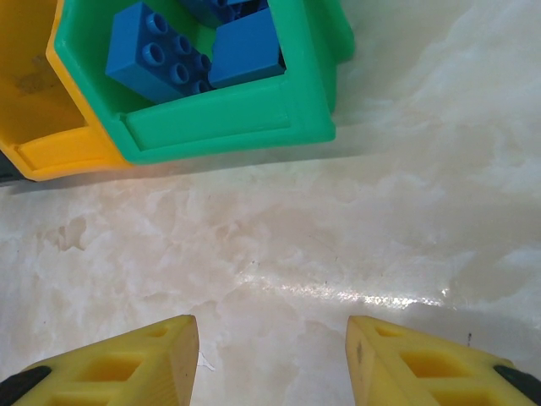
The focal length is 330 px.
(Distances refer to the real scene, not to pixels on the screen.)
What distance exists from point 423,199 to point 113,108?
153mm

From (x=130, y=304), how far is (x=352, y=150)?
0.164m

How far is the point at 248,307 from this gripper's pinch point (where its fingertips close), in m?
0.074

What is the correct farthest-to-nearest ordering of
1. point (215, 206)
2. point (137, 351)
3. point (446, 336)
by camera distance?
point (215, 206)
point (446, 336)
point (137, 351)

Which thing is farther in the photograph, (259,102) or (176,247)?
(176,247)

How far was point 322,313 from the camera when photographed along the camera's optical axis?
145 mm

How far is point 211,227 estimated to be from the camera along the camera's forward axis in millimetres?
188

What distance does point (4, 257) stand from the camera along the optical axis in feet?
1.035

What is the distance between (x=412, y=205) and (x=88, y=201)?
237mm

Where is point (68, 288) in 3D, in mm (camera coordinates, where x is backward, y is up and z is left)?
(-249, -62, 152)

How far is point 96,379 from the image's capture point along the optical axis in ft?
0.224

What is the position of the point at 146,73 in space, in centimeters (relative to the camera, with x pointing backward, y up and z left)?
(-14.8, 6.0, 5.6)

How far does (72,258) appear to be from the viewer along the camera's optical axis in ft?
0.838

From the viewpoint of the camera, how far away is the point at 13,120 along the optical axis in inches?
9.24

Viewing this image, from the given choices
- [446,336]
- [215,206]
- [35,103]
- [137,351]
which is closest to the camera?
[137,351]

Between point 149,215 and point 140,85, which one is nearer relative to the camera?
point 140,85

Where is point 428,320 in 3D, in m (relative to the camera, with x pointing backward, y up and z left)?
(-0.123, -0.042, -0.059)

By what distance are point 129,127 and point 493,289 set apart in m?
0.175

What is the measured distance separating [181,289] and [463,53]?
0.591ft

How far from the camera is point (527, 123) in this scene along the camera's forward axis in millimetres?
120

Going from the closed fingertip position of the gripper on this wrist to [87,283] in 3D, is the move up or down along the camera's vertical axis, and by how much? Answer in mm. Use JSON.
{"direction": "down", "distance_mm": 20}

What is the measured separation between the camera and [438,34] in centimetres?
14.4

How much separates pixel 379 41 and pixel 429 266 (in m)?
0.107

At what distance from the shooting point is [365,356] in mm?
77

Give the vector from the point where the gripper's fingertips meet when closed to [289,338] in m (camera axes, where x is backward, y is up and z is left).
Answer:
(-0.057, -0.024, -0.008)

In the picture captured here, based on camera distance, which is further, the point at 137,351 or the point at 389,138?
the point at 389,138

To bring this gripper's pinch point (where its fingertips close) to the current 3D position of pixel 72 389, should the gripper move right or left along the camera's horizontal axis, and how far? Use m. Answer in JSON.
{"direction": "left", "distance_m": 0.035}
